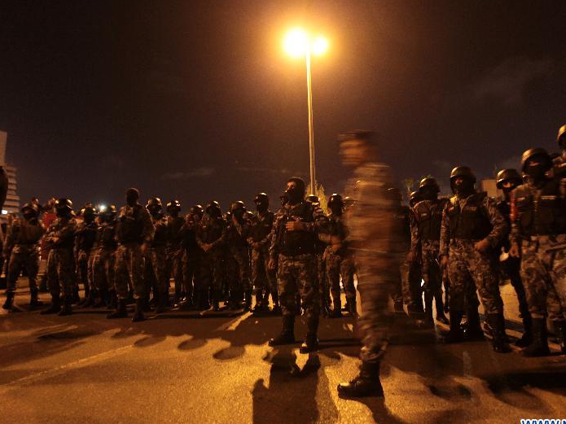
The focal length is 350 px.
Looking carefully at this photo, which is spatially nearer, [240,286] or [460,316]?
[460,316]

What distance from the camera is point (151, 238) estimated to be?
6.67 meters

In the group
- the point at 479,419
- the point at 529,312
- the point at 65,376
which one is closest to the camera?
the point at 479,419

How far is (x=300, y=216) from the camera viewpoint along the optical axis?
15.7 ft

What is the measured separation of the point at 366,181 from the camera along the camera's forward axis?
305cm

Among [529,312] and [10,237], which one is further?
[10,237]

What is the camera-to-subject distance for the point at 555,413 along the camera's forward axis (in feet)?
8.50

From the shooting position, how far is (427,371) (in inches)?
140

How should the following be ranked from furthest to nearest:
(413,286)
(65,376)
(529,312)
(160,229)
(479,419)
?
1. (160,229)
2. (413,286)
3. (529,312)
4. (65,376)
5. (479,419)

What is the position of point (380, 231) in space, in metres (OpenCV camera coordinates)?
(0.83, 0.17, 2.93)

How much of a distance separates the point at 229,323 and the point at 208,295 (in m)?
2.61

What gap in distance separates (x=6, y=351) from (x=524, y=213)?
6742 mm

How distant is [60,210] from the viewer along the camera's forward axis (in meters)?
7.28

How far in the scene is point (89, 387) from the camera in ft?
10.7

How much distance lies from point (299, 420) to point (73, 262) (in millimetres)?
6443

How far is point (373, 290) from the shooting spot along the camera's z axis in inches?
114

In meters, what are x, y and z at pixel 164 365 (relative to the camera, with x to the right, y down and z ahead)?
(-1.33, 1.73, 3.88)

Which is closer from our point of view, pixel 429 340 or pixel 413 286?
pixel 429 340

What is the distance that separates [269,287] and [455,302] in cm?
421

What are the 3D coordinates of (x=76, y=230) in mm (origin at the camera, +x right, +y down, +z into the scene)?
(-4777, 442, 8028)

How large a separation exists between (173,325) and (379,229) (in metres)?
4.44

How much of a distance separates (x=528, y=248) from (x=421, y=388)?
7.23ft

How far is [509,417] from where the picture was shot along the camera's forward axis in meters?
2.54
